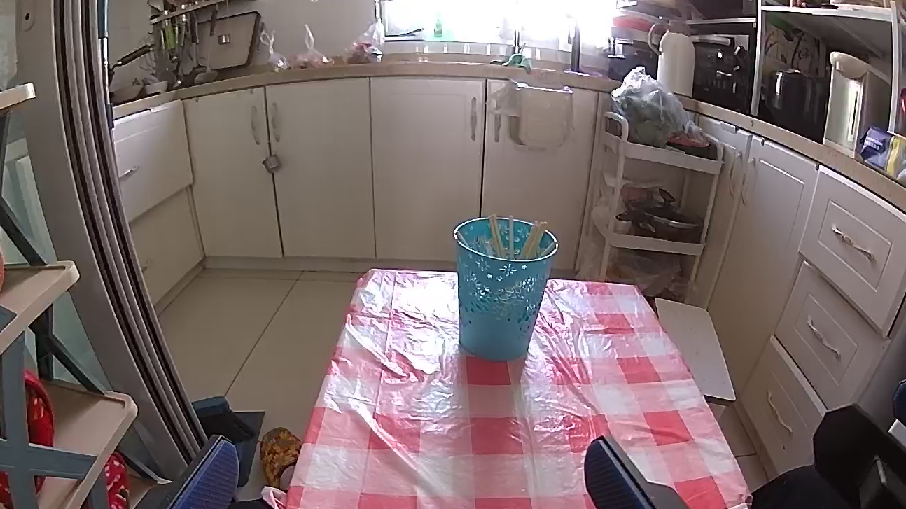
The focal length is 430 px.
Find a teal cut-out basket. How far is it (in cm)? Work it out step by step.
Position in the image: (499, 291)
Edges: (458, 283), (541, 300)
Size in the image = √((541 − 458)² + (300 − 283)²) = 85 px
True size ≈ 10.5 cm
Depth = focal length × true size ÷ size in the image = 430 × 10.5 ÷ 85 = 53.1 cm
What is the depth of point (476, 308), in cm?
52.4
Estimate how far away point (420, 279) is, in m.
0.74
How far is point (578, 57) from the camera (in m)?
1.45
